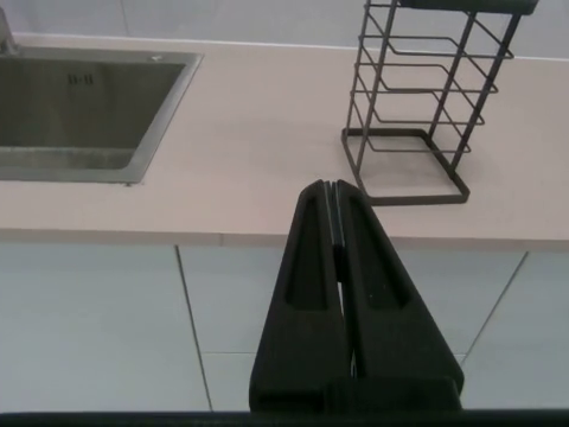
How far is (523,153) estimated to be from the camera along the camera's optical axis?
1.608ft

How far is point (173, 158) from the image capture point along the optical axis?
439 mm

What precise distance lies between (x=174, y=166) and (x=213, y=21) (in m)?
0.46

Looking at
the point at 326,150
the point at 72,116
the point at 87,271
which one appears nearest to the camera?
the point at 87,271

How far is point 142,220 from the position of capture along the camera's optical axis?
0.36 meters

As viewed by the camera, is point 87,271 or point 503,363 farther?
point 503,363

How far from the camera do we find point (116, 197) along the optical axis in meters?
0.38

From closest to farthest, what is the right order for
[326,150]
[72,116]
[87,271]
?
[87,271]
[326,150]
[72,116]

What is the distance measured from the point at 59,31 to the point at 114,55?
16.7 centimetres

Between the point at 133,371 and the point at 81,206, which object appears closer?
the point at 81,206

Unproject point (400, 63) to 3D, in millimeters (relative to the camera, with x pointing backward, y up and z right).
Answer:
(-753, 295, 228)

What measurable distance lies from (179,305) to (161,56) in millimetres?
480

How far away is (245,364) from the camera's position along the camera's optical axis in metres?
0.48

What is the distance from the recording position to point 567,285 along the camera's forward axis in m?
0.41

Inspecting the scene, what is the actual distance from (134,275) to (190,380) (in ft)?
0.68

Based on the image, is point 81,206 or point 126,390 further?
point 126,390

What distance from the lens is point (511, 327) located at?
18.14 inches

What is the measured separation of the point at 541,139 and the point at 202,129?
0.47 meters

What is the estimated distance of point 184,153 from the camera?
1.467ft

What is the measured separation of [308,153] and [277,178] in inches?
2.60

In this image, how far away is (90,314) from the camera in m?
0.41

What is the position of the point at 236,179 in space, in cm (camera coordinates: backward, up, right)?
(-41.2, 3.5, -5.0)

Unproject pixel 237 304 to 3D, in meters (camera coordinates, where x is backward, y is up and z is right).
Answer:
(-0.407, -0.095, -0.049)
